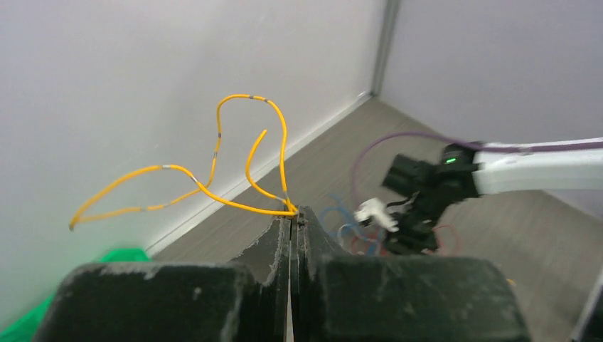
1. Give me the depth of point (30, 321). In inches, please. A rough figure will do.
about 21 in
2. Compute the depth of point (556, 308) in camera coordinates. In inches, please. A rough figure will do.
about 24 in
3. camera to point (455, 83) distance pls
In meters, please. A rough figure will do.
about 0.84 m
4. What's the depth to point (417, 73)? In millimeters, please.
about 906 mm
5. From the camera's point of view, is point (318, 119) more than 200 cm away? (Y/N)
N
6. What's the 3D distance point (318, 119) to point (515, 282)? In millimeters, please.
about 629 mm
